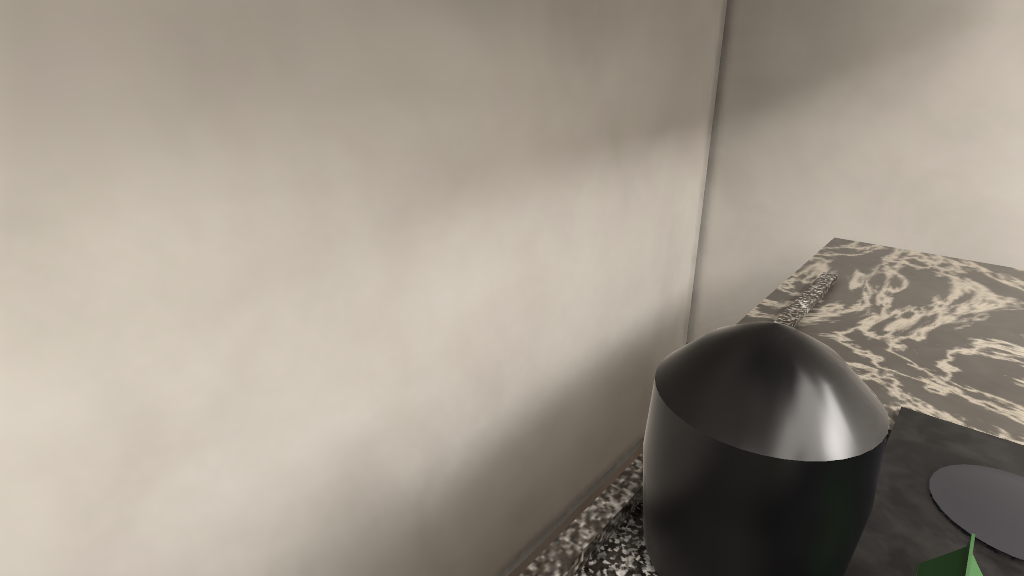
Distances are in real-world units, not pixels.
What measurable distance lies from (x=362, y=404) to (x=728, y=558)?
70.7cm

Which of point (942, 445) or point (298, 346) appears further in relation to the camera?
point (298, 346)

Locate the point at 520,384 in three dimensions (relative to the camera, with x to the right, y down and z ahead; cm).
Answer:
(2.1, 24.2, 138.9)

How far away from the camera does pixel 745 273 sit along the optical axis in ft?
6.39

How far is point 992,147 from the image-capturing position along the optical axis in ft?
4.66

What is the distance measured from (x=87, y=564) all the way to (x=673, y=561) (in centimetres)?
74.8

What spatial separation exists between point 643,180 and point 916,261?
71.2 cm

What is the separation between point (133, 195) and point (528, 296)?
2.728 ft

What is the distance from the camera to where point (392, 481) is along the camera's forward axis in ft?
3.70

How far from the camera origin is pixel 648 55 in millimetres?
1463

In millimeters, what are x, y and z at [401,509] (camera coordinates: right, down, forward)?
(-233, 467, 1169)

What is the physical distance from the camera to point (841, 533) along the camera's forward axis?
0.46 metres

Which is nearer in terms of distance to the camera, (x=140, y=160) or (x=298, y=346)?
(x=140, y=160)

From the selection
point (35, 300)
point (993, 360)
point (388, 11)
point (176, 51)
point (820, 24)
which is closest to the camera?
point (35, 300)

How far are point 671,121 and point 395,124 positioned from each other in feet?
3.31

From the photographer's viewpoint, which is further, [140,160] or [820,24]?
[820,24]

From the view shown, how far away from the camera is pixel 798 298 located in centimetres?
115.1

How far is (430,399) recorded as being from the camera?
3.784 ft

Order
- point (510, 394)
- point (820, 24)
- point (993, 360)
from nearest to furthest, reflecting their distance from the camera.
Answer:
point (993, 360) < point (510, 394) < point (820, 24)

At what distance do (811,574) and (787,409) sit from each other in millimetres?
155

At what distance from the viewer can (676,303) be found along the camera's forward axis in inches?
79.40

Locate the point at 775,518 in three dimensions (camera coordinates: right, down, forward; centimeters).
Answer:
(21.5, 18.8, 45.2)

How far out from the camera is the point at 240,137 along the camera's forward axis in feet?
2.44
